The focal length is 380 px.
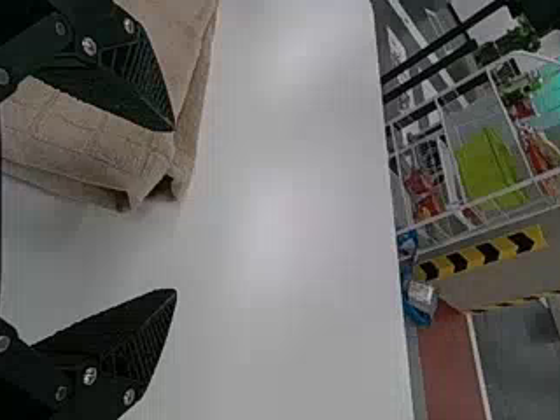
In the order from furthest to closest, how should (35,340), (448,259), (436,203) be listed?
(448,259) > (436,203) > (35,340)

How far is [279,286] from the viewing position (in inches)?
13.92

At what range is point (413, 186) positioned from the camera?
180.3 cm

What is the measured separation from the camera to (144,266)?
27.1 cm

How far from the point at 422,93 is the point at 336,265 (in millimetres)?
4810

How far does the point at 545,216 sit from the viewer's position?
1.843 meters

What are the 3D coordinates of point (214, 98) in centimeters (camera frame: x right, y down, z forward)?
(-6.5, -11.2, 39.0)

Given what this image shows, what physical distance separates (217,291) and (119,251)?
80mm

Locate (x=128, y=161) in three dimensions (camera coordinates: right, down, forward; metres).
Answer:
(-0.096, -0.031, 0.255)

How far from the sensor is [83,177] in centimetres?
24.3

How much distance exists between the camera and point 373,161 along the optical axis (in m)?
0.612

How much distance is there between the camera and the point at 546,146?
1.387 meters

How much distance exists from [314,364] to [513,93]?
6.234 ft

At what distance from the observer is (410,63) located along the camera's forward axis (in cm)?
222.2

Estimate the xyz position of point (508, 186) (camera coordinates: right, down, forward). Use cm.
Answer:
(93.9, -9.7, 146.8)

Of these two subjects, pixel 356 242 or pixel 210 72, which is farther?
pixel 356 242

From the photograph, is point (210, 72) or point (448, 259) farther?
point (448, 259)

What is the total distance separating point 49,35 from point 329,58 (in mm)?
583

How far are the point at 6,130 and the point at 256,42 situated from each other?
339 mm

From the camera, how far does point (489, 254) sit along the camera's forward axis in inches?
82.61

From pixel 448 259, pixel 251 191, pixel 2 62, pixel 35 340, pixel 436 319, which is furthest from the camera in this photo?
pixel 436 319

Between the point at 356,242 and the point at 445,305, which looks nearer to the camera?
the point at 356,242

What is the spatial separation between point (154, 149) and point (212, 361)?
6.08 inches
